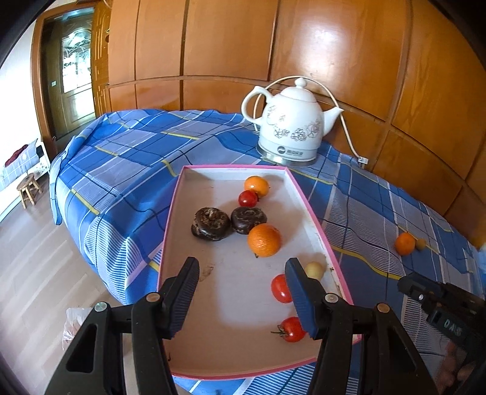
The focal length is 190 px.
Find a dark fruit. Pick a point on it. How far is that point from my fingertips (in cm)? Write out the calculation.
Where the fingertips would meet: pixel (241, 260), depth ≈ 13.1 cm
Dark fruit: pixel (245, 218), depth ≈ 23.1 cm
Forward = object depth − fingertip depth = 23.1 − 13.1 = 10.0 cm
Right of the fingertips ≈ 0.5 cm
Down from the fingertips ≈ -2.7 cm
Distance = √(forward² + right² + down²) = √(10.0² + 0.5² + (-2.7)²) = 10.4 cm
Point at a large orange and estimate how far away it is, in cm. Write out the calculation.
Position in the image: (264, 238)
Opposite edges: (259, 224), (269, 256)
Apparent size = √((269 − 259)² + (256 − 224)²) = 34 px
True size ≈ 3.7 cm
Depth = focal length × true size / apparent size = 190 × 3.7 / 34 = 20.7 cm
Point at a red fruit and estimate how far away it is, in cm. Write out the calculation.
Position in the image: (248, 198)
Opposite edges: (238, 197), (258, 199)
Apparent size = √((258 − 238)² + (199 − 197)²) = 20 px
True size ≈ 2.9 cm
Depth = focal length × true size / apparent size = 190 × 2.9 / 20 = 27.6 cm
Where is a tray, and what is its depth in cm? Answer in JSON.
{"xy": [225, 339], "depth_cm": 14.6}
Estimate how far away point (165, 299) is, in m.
0.072
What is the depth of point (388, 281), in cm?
19.9
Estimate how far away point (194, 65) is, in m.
0.540
